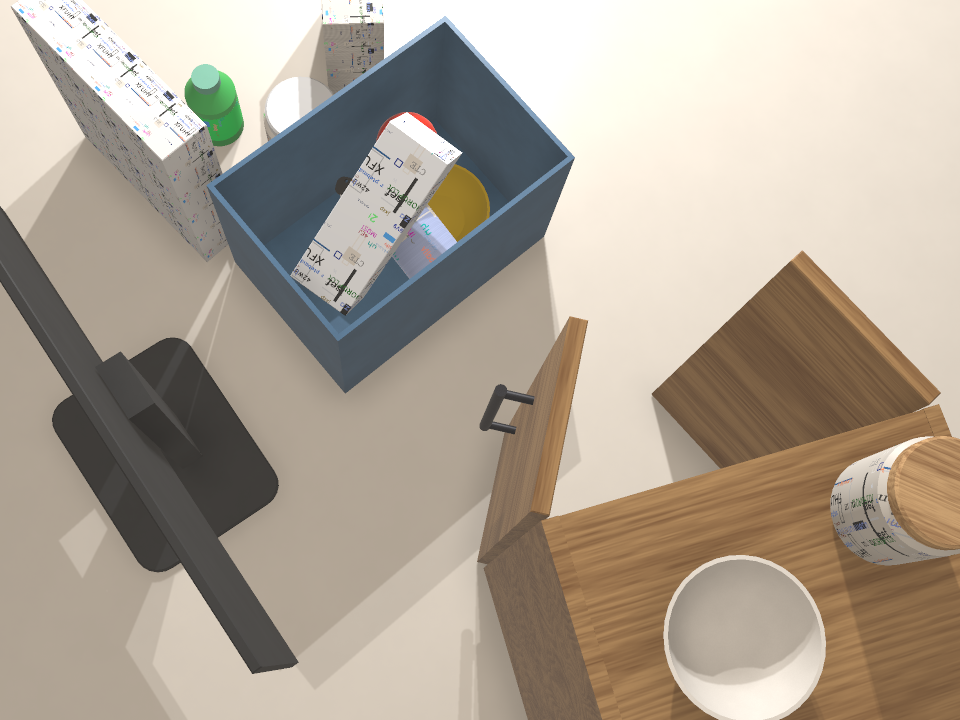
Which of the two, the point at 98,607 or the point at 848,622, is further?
the point at 98,607

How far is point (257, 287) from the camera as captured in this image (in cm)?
127.1

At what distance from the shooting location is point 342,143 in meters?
1.210

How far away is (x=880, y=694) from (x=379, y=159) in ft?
2.133

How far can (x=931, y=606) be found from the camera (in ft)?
2.594

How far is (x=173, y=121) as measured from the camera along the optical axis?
1.028 m

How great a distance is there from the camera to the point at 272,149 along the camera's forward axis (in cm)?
109.9

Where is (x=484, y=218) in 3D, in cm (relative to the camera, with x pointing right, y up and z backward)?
(0.5, 16.3, -129.0)

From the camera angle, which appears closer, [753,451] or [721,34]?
[753,451]

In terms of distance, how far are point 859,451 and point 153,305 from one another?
2.613ft

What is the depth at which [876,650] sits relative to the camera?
78.0cm

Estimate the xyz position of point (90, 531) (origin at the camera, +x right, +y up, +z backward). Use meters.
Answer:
(-0.416, -0.183, -1.197)

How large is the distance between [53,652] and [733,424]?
2.435 feet

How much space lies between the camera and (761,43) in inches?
55.80

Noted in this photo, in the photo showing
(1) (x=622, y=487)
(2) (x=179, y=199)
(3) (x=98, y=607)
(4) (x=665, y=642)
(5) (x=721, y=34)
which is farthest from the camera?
(5) (x=721, y=34)

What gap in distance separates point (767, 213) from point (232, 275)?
2.103 feet

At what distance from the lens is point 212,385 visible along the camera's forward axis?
1.238 m
